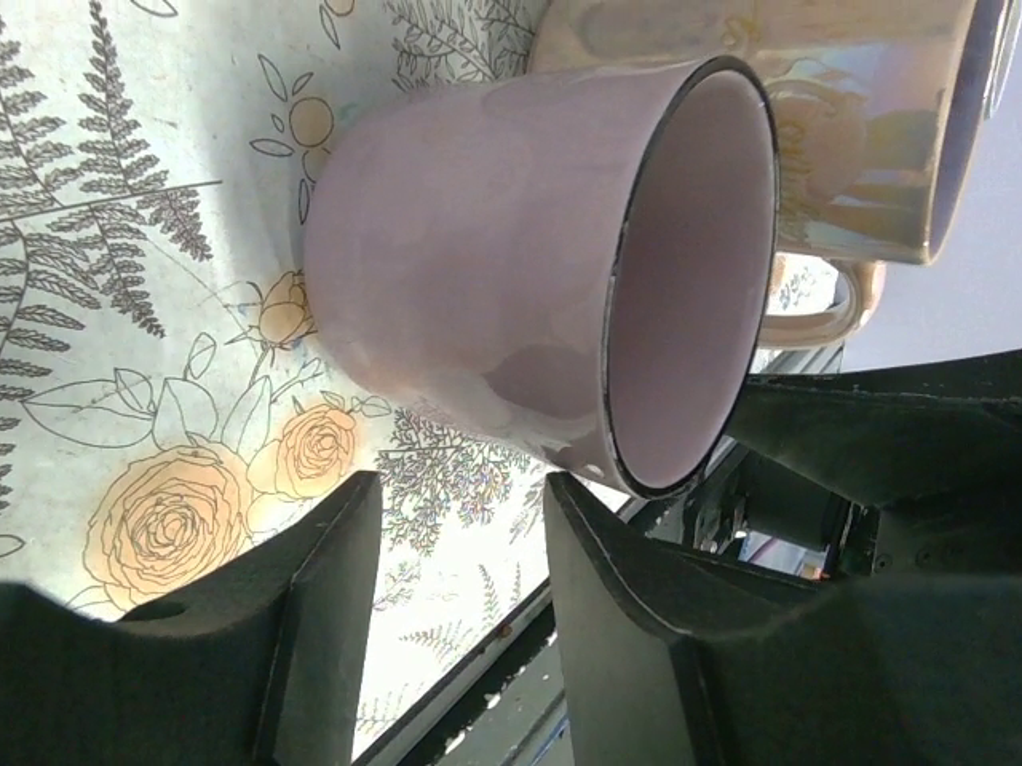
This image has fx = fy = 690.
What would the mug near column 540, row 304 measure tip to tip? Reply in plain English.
The longest visible dimension of the mug near column 540, row 304 is 4.4 inches.
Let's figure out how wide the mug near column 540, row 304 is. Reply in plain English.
A gripper closing on the mug near column 540, row 304 needs an opening of about 3.0 inches.
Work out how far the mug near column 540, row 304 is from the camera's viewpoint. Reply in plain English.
Judging by eye, the mug near column 540, row 304 is 4.5 inches from the camera.
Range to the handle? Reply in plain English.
Seen from the camera, the handle lies at a depth of 9.4 inches.
